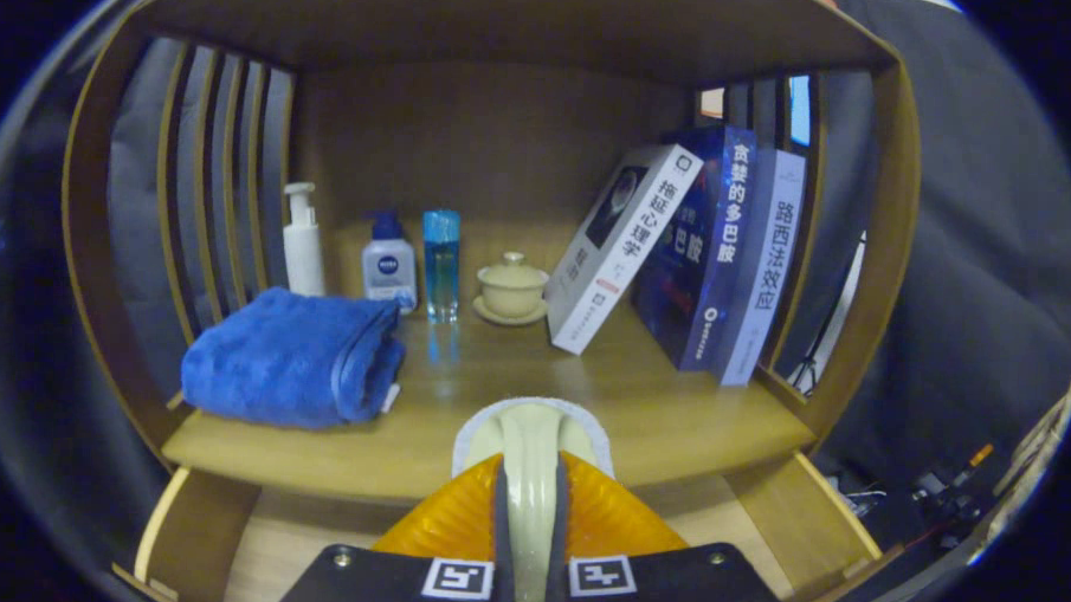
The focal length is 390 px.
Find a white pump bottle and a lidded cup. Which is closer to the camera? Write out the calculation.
White pump bottle: at (303, 243), depth ≈ 36.8 cm
Lidded cup: at (513, 290), depth ≈ 40.6 cm
Comparison: 36.8 < 40.6
Answer: white pump bottle
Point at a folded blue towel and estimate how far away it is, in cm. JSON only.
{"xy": [290, 357], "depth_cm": 23.3}
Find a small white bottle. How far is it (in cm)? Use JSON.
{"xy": [388, 272], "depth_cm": 41.9}
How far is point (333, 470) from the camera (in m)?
0.210
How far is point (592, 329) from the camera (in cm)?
37.1
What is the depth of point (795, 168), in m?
0.249
